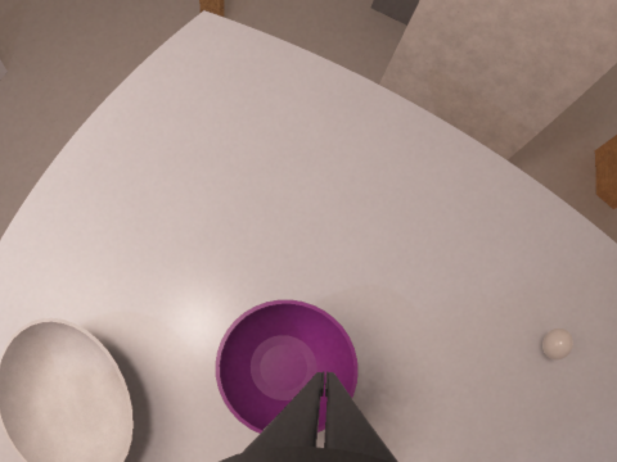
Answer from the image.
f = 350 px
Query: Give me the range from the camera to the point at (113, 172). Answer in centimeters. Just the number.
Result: 30.1
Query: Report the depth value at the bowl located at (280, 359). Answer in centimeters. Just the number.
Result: 26.5
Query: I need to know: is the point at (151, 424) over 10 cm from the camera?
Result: Yes.
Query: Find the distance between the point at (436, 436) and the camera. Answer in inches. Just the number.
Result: 10.2
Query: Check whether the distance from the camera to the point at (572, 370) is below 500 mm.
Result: Yes.
